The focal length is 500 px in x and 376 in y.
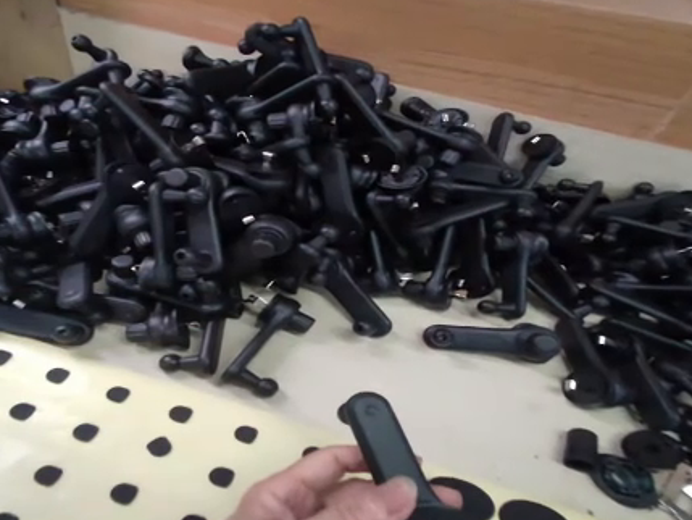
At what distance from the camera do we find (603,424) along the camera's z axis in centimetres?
35.3

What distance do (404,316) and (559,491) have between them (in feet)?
0.59

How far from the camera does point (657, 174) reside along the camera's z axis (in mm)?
509

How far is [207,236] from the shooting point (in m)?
0.33

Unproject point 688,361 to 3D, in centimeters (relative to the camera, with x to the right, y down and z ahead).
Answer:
(24.5, 9.7, 38.4)

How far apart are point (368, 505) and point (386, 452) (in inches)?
1.48

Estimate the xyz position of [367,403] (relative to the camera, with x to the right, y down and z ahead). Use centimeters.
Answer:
(1.0, 9.3, 24.6)

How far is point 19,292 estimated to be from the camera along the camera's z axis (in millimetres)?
342

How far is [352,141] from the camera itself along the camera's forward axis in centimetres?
42.0

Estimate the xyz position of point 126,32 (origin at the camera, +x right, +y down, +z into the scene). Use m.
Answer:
(-0.266, -0.363, 0.595)

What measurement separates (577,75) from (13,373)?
1.787 feet

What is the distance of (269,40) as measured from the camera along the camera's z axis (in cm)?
40.0

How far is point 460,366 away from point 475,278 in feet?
0.33

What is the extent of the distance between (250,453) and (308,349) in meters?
0.11

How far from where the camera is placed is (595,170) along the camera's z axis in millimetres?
522

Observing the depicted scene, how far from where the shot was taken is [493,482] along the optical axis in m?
0.30

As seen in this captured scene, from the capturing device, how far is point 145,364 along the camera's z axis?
33.1 cm
